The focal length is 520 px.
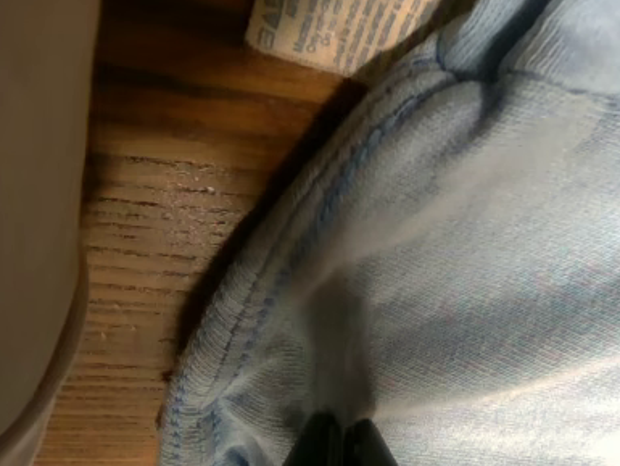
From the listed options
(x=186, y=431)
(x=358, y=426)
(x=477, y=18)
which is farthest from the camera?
(x=186, y=431)

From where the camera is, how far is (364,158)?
0.070 meters

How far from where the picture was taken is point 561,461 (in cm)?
12.5

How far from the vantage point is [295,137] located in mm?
71

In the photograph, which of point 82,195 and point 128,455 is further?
point 128,455

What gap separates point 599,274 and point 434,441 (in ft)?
0.171

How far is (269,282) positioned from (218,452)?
0.051 m

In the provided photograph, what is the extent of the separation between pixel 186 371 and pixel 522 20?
0.079m

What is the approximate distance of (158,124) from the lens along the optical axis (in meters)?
0.070

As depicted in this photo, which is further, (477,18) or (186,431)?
(186,431)

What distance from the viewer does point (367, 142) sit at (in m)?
0.069

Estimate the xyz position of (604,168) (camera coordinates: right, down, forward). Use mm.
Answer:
(44, -10, 75)

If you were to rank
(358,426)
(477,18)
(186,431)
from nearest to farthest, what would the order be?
(477,18) → (358,426) → (186,431)

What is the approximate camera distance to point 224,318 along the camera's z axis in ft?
0.292

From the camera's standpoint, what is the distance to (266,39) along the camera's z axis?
0.062 metres

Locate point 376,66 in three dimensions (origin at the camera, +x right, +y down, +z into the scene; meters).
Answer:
(0.008, -0.020, 0.065)

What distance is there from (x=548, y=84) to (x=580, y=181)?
1.8 cm

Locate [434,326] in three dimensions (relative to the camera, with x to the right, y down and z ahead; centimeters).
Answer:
(2.2, 1.7, 9.1)

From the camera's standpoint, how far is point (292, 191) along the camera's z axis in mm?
75

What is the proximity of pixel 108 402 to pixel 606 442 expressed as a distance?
0.386 feet

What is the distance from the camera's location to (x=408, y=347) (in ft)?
0.304

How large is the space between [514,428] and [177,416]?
0.074 meters

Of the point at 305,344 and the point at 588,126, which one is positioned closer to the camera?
the point at 588,126
